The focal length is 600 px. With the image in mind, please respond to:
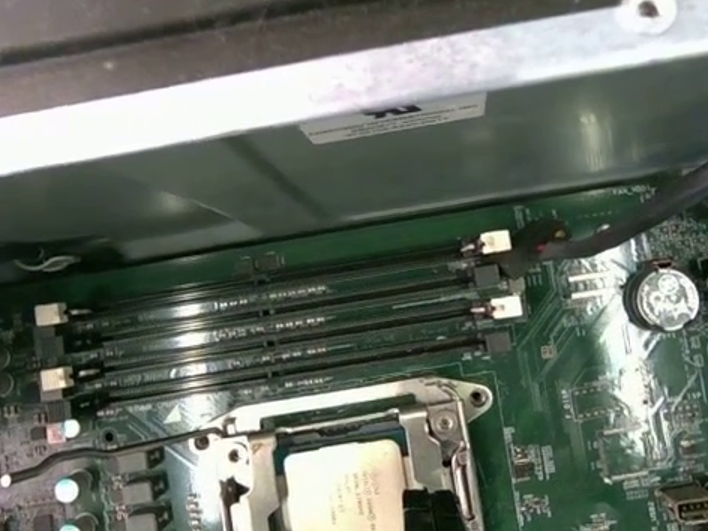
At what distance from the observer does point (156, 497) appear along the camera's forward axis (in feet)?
0.660

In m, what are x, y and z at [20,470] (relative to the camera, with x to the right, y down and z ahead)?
(-0.114, 0.070, 0.211)

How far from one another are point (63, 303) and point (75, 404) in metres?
0.032

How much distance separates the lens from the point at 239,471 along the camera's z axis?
198mm

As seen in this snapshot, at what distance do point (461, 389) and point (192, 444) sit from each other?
9.2 centimetres

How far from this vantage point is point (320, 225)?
197 millimetres

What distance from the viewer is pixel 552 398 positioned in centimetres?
19.3

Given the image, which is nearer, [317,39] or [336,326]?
[317,39]

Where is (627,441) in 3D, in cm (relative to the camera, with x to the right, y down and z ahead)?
(9.1, 5.9, 18.9)

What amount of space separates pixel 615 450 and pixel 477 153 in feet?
0.396

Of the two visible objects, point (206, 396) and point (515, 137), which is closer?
point (515, 137)

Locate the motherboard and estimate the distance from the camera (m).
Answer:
(599, 407), 0.191 m

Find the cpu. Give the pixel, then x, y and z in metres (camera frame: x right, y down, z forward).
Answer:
[344, 497], at (-0.003, 0.074, 0.190)

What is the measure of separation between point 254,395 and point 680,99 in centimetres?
15.5

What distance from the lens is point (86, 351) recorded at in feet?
0.670

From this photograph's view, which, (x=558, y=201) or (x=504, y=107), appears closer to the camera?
(x=504, y=107)

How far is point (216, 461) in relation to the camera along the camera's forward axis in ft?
0.654

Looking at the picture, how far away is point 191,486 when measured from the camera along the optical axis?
8.03 inches

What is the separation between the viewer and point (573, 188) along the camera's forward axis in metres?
0.194
